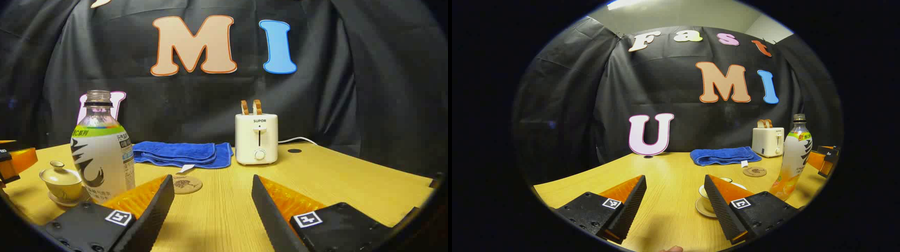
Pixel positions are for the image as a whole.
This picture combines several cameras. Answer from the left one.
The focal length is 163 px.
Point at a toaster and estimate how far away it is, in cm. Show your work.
Location: (256, 138)
Edge pixels: (235, 132), (278, 132)
Apparent span = 278 − 235 = 43 px
Physical span ≈ 12.7 cm
Distance from the camera = focal length × physical span ÷ apparent span = 163 × 12.7 ÷ 43 = 48.1 cm
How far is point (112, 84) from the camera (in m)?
0.676
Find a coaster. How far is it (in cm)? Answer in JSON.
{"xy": [187, 184], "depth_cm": 34.3}
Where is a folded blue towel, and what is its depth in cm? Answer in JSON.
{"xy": [181, 153], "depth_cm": 52.9}
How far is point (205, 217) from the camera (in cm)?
22.0
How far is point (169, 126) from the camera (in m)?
0.712
